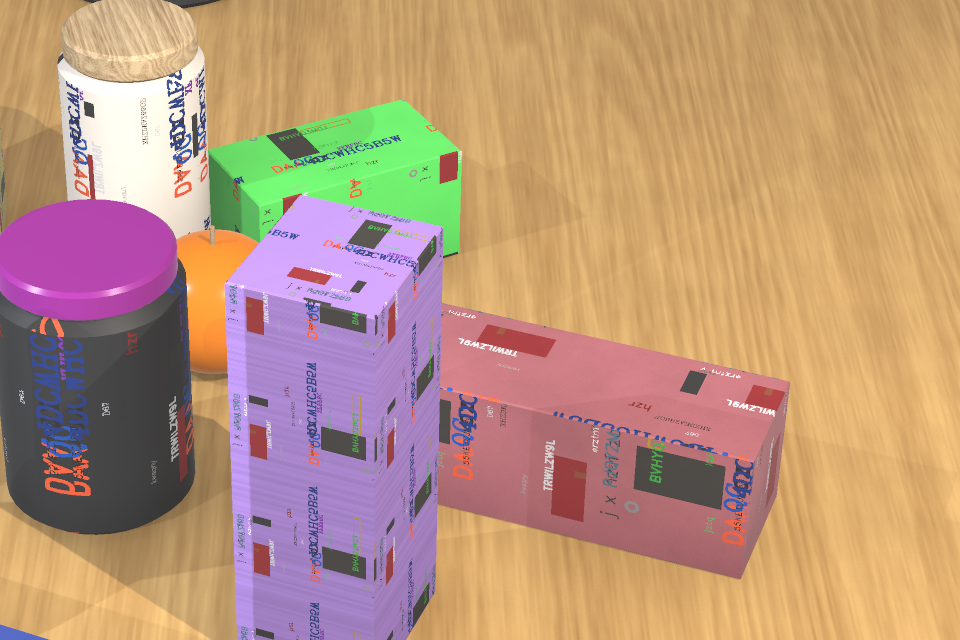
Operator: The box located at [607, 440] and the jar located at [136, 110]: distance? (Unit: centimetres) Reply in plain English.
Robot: Taking depth into account, the box located at [607, 440] and the jar located at [136, 110] are 30.1 cm apart.
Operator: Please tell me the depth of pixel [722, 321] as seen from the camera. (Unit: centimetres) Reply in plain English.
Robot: From the lens, pixel [722, 321] is about 134.1 cm away.
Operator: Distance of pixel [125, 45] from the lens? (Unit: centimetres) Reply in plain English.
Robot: From the look of it, pixel [125, 45] is 125.5 cm from the camera.
